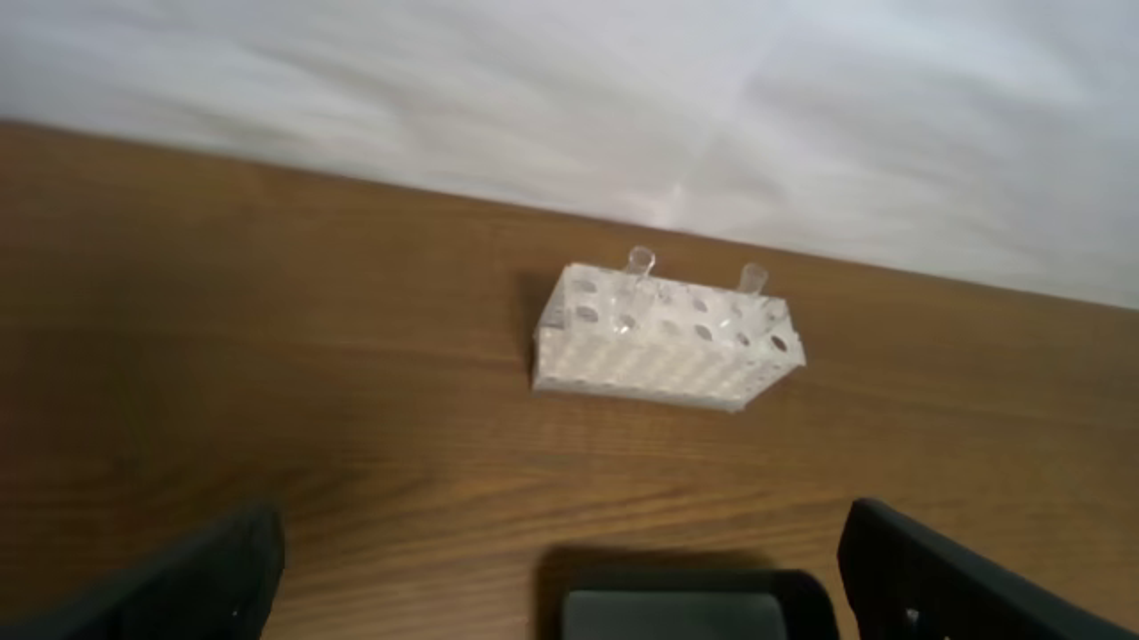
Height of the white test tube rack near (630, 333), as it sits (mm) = 90
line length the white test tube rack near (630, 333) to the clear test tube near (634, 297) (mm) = 27
